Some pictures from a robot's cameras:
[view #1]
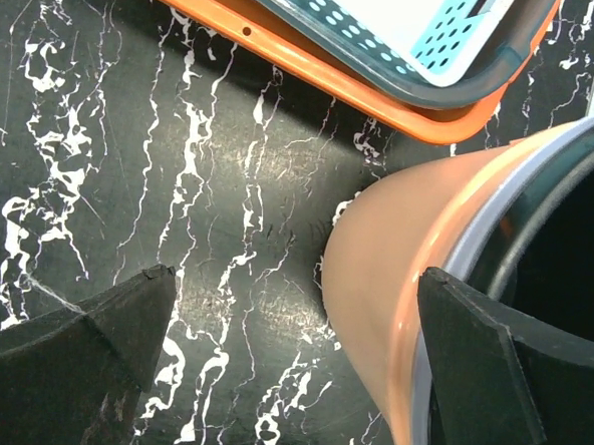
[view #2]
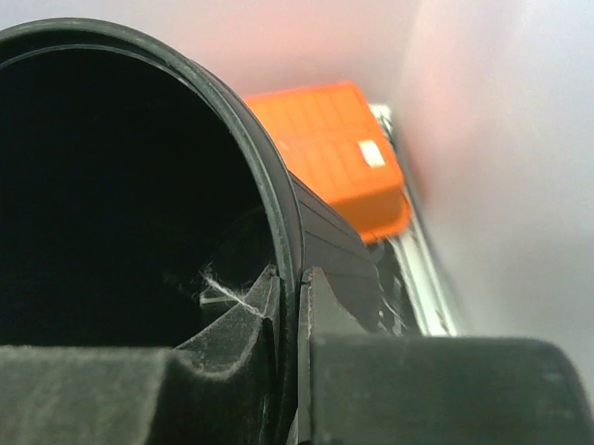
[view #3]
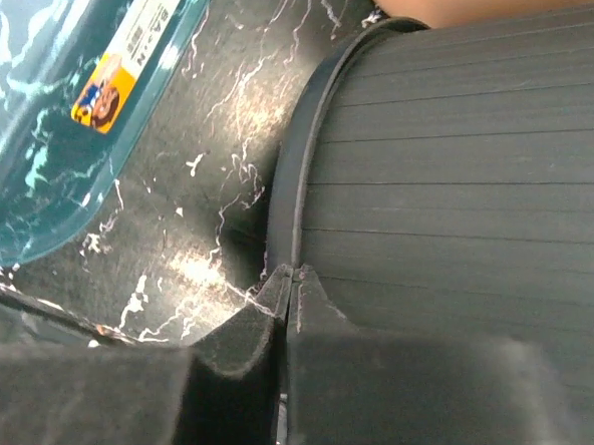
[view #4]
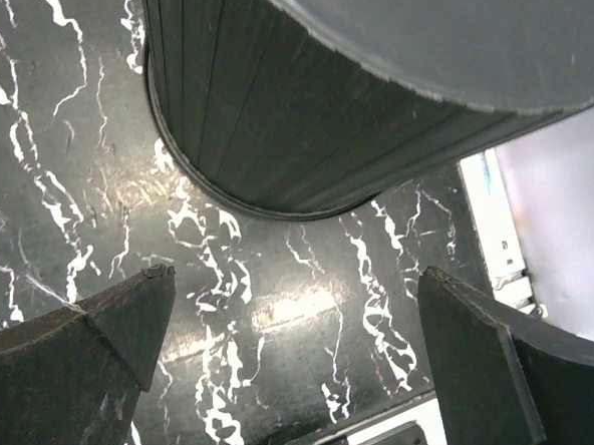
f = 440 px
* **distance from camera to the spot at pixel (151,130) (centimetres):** 34.7
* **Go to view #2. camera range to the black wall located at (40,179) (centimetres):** 23.8
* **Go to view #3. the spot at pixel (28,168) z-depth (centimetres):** 29.6
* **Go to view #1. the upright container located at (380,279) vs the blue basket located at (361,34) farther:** blue basket
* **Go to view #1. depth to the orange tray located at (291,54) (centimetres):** 30.1
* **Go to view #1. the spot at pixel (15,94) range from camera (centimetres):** 37.3
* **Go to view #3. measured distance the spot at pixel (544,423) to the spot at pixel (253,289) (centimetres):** 30.0
